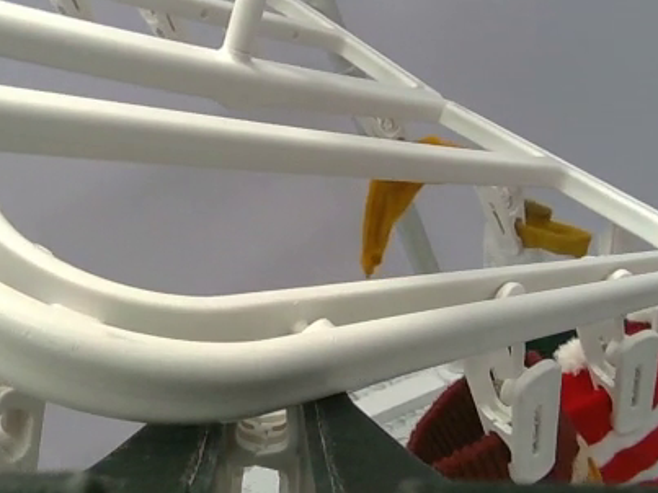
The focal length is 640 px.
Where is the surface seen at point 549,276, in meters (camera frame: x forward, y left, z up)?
(0.190, -0.063, -0.009)

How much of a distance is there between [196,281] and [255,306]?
0.594 meters

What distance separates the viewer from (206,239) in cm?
65.7

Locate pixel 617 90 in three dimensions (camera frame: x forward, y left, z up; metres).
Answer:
(0.622, -0.266, 0.143)

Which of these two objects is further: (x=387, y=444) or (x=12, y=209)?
(x=12, y=209)

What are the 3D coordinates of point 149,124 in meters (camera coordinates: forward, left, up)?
(0.167, 0.047, 0.032)

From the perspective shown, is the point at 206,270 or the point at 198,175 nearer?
the point at 198,175

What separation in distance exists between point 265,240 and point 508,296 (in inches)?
20.22

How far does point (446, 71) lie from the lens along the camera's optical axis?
59.4 cm

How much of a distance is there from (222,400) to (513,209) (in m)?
0.217

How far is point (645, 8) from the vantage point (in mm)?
584

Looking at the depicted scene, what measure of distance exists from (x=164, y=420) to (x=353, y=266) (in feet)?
1.996

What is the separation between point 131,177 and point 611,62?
0.456 metres

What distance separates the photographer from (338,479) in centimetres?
7.4

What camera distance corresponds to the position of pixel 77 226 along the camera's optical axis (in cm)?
63.2

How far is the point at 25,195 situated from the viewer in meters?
0.608

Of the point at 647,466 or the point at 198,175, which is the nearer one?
the point at 647,466

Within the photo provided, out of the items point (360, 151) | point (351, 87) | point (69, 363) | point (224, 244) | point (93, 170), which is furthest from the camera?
point (224, 244)

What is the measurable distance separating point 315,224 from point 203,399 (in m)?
0.573

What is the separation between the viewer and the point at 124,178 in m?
0.612

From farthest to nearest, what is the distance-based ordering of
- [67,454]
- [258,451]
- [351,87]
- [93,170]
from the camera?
1. [67,454]
2. [93,170]
3. [351,87]
4. [258,451]

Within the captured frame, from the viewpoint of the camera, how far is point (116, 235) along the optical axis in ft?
2.109

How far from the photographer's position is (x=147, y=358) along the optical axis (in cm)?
8.7
